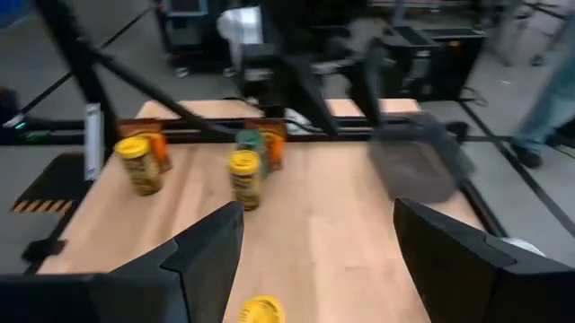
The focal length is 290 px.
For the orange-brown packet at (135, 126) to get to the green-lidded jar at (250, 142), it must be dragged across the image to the right.
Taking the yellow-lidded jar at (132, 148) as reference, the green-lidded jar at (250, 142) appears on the right side in the photo.
